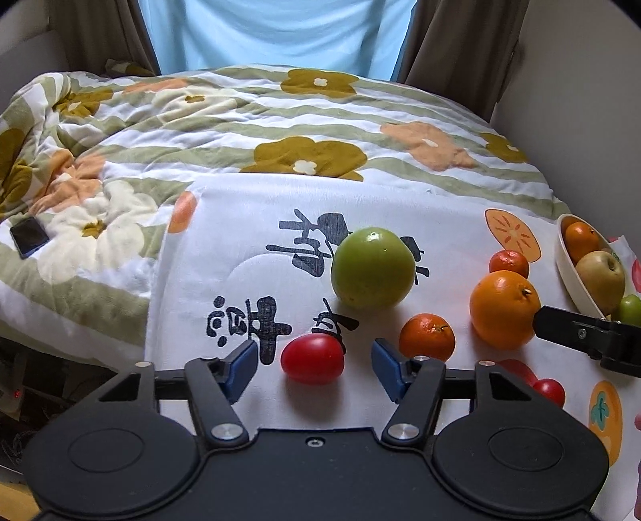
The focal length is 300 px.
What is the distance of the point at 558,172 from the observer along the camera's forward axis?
0.84 m

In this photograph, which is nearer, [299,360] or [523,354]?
[299,360]

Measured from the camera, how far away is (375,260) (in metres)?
0.17

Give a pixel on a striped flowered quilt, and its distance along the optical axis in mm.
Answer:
[240,120], 716 mm

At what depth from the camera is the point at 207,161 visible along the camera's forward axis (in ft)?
1.98

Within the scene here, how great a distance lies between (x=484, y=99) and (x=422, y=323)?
1547 millimetres

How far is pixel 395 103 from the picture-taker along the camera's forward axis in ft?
2.91

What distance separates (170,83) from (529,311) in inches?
43.90

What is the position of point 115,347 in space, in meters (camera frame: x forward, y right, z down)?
(0.376, -0.306, 0.107)

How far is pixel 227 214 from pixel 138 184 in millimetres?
444

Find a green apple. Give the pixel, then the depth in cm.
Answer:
(373, 267), 17.5 cm

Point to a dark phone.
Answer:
(29, 237)

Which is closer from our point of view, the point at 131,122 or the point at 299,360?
the point at 299,360

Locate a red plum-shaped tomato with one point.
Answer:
[313,359]

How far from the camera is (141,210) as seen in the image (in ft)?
1.60

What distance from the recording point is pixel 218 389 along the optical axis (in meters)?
0.08

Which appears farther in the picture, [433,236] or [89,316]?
[89,316]

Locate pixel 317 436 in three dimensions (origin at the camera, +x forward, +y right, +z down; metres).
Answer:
(0.062, 0.000, 0.037)

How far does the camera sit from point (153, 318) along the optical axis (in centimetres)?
16.9

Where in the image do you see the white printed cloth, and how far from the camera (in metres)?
(248, 209), 0.248 metres

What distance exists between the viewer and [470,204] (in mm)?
311

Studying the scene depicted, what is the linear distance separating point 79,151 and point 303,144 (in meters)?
0.63
